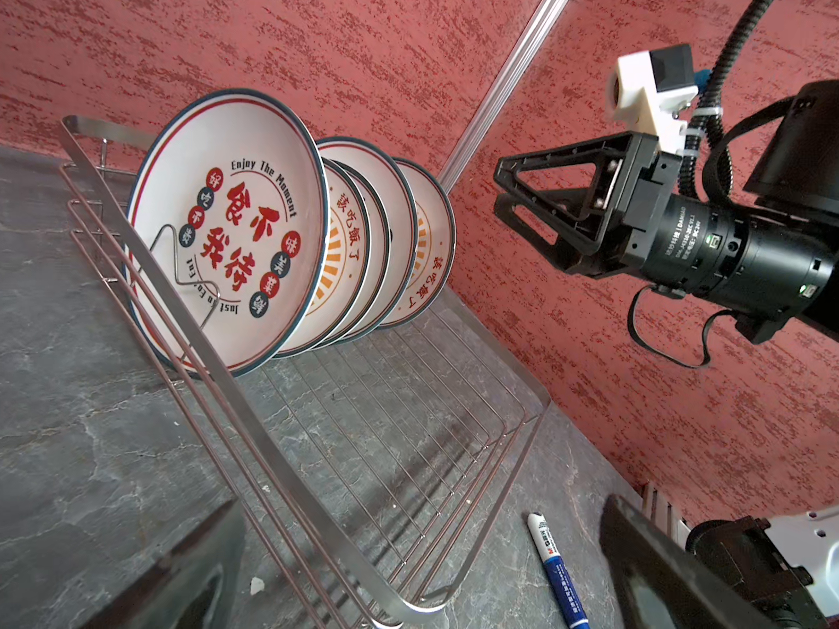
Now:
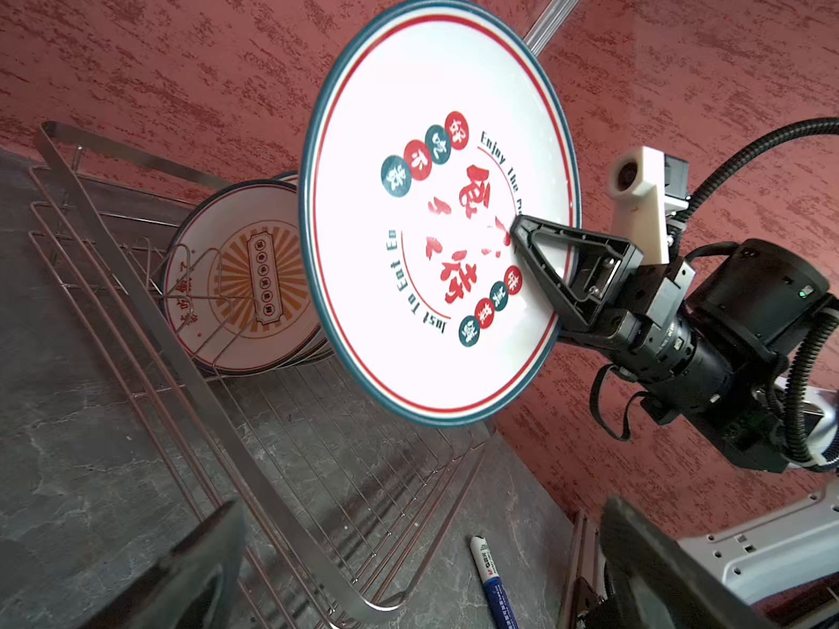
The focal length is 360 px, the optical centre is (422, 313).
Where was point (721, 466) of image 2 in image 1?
[824, 433]
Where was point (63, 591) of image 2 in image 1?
[119, 572]
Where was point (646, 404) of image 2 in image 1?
moved
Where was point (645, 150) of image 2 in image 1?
moved
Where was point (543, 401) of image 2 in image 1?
[603, 368]
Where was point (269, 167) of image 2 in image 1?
hidden
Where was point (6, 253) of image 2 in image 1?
[57, 253]
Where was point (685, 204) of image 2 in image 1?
moved
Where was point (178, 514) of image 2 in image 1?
[226, 496]
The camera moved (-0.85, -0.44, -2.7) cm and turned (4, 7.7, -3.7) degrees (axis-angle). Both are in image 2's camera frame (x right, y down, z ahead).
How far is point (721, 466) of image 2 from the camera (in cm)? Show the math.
Same point in image 1: (824, 433)
Lens distortion: small, but non-square pixels can throw off triangulation
Depth ≈ 63.6 cm
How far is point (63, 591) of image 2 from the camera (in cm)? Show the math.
Same point in image 1: (119, 572)
Lens distortion: small, but non-square pixels can throw off triangulation
Depth ≈ 18.6 cm
